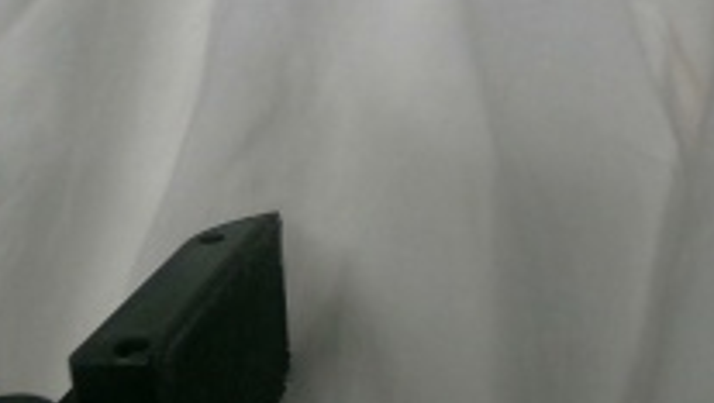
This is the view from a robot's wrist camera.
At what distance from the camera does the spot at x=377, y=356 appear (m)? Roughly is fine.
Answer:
0.11 m
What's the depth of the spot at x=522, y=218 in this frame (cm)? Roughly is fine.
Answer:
12 cm
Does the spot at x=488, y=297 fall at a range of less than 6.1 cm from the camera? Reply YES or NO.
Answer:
NO
